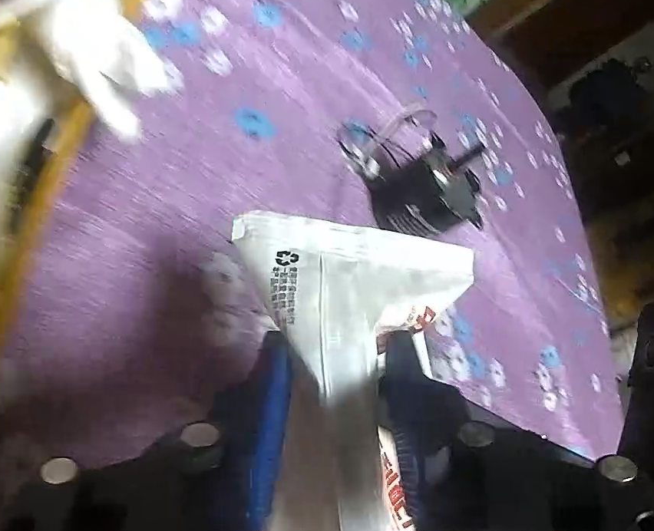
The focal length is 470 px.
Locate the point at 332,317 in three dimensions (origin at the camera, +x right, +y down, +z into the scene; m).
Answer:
(0.001, 0.013, 0.119)

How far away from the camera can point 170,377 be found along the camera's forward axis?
0.187 m

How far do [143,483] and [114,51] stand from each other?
0.502 ft

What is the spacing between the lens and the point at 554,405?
41.6 cm

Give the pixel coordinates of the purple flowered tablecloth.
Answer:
(285,80)

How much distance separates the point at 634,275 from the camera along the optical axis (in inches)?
86.92

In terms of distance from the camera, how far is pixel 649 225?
223.0 centimetres

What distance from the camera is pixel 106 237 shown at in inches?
7.47

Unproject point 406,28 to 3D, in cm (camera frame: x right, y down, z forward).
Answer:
(9.9, -29.4, 53.3)

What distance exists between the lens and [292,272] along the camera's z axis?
0.400 ft

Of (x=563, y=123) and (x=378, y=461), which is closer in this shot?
(x=378, y=461)

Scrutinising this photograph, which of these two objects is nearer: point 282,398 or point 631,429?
point 282,398

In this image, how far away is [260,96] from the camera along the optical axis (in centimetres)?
29.4

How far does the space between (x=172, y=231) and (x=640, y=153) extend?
3375mm

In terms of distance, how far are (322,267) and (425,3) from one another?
26.31 inches

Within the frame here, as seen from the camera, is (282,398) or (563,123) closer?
(282,398)

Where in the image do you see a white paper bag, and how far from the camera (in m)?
(353,279), 0.122 m

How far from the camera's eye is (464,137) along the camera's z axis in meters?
0.513

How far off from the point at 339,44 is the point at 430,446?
39.1cm
